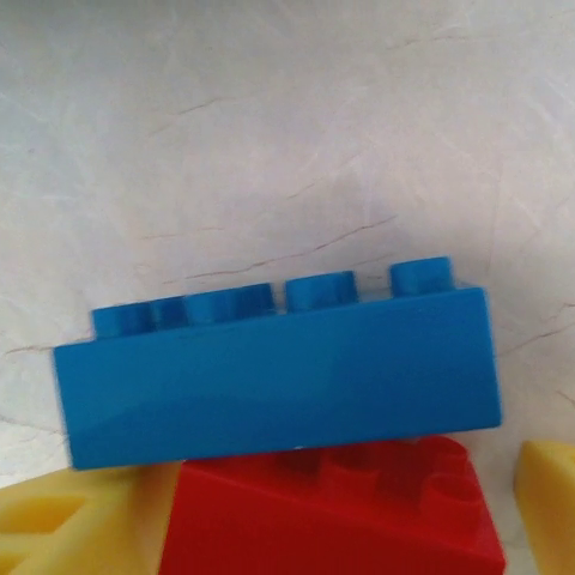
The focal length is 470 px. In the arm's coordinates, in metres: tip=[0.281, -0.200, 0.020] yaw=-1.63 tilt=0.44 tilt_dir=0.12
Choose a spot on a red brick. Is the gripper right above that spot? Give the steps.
Red brick: pixel (330, 521)
Where the gripper would land: (350, 467)
Offset right in the picture: about -0.001 m
Offset up in the picture: about 0.003 m
Picture right, in the arm's axes = (cos(yaw), sin(yaw)) = (cos(-1.63), sin(-1.63)) = (-0.059, -0.998)
Picture up, in the arm's axes = (-sin(yaw), cos(yaw)) = (0.998, -0.059)
Move = offset right * picture right + offset up * picture up = -0.001 * (-0.059, -0.998) + 0.003 * (0.998, -0.059) = (0.003, 0.001) m
New position = tip + move = (0.281, -0.200) + (0.003, 0.001) = (0.284, -0.199) m
Distance to move = sqrt(0.003^2 + 0.001^2) = 0.003 m
Lined up (within 0.02 m)? 0.003 < 0.02, so yes
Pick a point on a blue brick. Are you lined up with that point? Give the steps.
Blue brick: pixel (282, 383)
Where the gripper would land: (350, 467)
Offset right in the picture: about -0.007 m
Offset up in the picture: about 0.023 m
Picture right, in the arm's axes = (cos(yaw), sin(yaw)) = (cos(-1.63), sin(-1.63)) = (-0.059, -0.998)
Picture up, in the arm's axes = (-sin(yaw), cos(yaw)) = (0.998, -0.059)
Move = offset right * picture right + offset up * picture up = -0.007 * (-0.059, -0.998) + 0.023 * (0.998, -0.059) = (0.023, 0.006) m
New position = tip + move = (0.281, -0.200) + (0.023, 0.006) = (0.304, -0.194) m
Distance to move = sqrt(0.023^2 + 0.006^2) = 0.024 m
Lined up (within 0.02 m)? 0.024 >= 0.02, so no
